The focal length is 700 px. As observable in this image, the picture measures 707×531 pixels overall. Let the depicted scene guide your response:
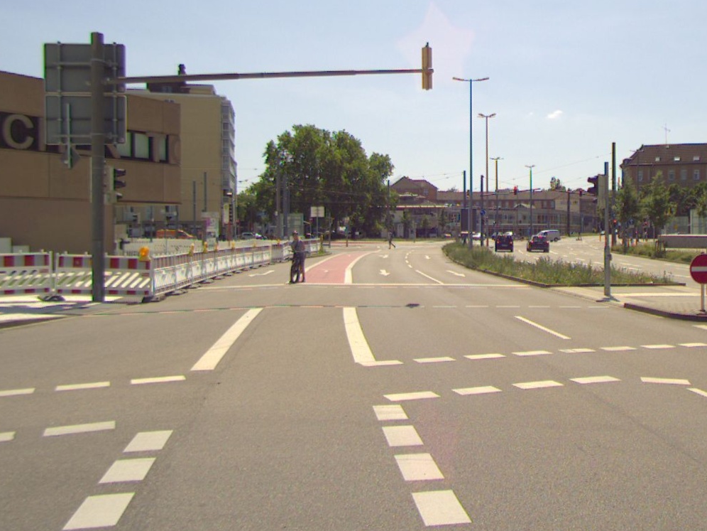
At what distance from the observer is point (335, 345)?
9.21 metres

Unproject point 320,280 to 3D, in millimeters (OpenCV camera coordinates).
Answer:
(-906, 424, 21138)

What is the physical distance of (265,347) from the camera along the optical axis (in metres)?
9.08

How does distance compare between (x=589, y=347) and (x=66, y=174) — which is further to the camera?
(x=66, y=174)

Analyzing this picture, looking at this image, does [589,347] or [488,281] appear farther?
[488,281]

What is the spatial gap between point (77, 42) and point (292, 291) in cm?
791

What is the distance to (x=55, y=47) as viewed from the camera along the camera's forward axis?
1803 centimetres

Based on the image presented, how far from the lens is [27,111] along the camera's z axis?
3010 cm

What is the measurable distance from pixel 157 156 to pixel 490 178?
4251 cm

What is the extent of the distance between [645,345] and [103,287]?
13517 millimetres

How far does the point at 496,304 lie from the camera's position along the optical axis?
14325 mm

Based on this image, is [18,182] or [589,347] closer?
[589,347]

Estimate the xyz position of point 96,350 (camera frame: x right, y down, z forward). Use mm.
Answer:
(-3062, 982, 9169)

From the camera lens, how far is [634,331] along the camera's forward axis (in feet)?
34.3

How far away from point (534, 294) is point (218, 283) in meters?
9.27

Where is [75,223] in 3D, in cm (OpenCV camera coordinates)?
(-1158, -176, 3183)

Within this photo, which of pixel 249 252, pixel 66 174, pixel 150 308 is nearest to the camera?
pixel 150 308

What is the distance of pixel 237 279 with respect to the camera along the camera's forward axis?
22326mm

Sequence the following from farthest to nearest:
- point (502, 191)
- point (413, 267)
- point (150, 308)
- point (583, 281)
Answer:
point (502, 191) > point (413, 267) > point (583, 281) > point (150, 308)

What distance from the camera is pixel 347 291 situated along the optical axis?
17492 millimetres

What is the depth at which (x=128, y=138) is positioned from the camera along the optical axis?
34050 millimetres

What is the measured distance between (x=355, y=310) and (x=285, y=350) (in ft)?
14.0

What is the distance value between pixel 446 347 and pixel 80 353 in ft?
14.6
